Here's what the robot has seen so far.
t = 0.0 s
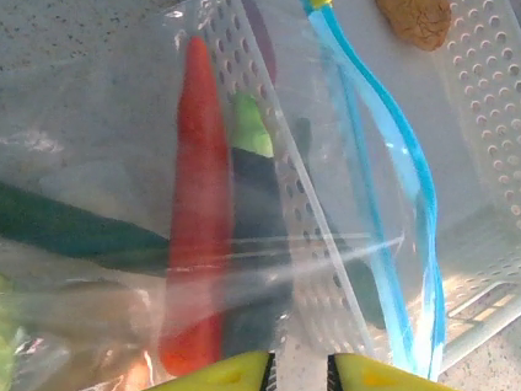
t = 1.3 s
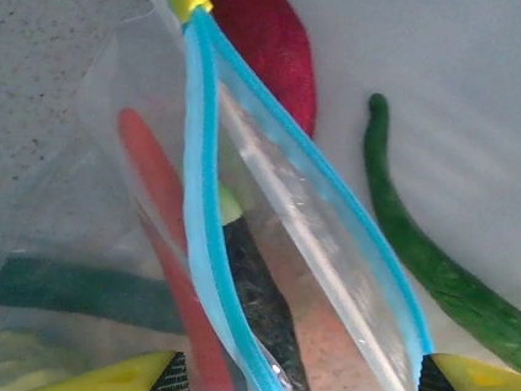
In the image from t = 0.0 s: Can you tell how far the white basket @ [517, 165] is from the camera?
409 millimetres
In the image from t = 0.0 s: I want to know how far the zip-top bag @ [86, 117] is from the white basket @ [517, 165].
353 millimetres
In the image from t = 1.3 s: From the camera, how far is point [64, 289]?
305 millimetres
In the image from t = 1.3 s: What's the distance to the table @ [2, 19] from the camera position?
324 millimetres
